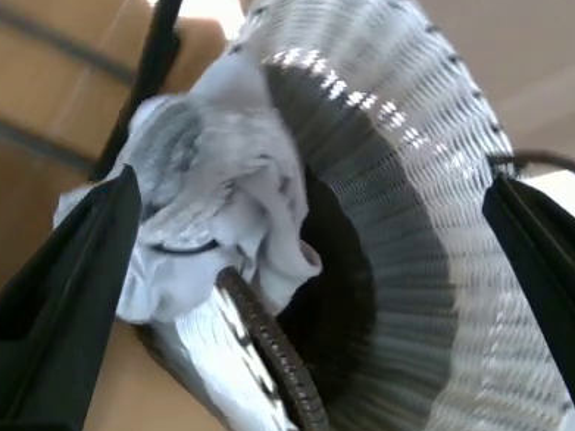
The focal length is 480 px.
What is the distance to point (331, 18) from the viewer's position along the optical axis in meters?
0.408

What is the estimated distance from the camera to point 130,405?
65.4 cm

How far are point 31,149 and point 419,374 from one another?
1.862 ft

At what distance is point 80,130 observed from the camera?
2.082ft

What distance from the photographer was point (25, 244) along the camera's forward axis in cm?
60.5

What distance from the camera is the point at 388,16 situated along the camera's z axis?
14.96 inches

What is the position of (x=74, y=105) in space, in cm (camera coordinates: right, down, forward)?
(-28.5, -14.8, 62.8)

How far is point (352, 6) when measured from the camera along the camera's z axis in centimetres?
38.9

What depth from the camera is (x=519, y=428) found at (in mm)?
450

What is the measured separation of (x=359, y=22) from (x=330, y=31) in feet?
0.103

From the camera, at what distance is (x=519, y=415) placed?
0.454 m

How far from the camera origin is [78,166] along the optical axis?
639 millimetres

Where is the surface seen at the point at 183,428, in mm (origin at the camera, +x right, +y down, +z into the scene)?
(-150, 307, 682)

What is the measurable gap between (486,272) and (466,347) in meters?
0.098

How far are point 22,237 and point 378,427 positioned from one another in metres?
0.509

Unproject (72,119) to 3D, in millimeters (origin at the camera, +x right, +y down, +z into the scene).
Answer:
(-288, -128, 629)

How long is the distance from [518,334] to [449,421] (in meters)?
0.130
